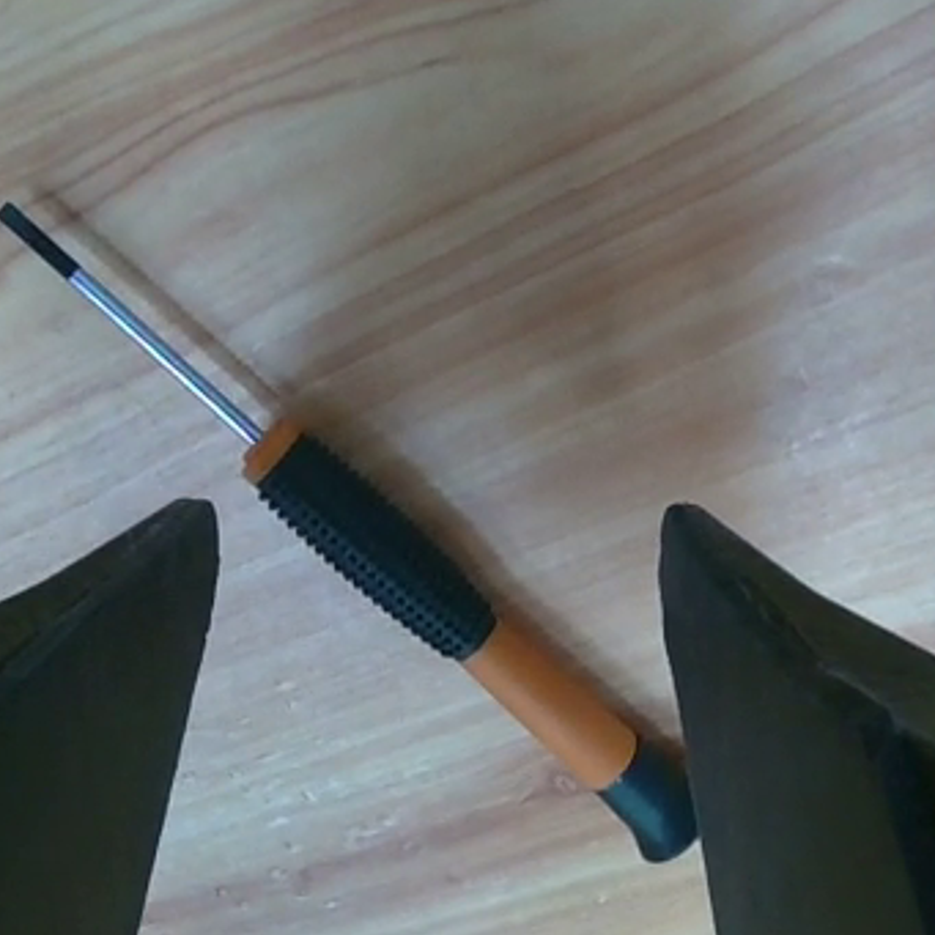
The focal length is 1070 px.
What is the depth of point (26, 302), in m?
0.164
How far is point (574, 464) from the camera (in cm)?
16.5
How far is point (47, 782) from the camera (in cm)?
9.0
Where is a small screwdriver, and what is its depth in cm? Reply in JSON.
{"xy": [313, 492], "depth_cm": 15.9}
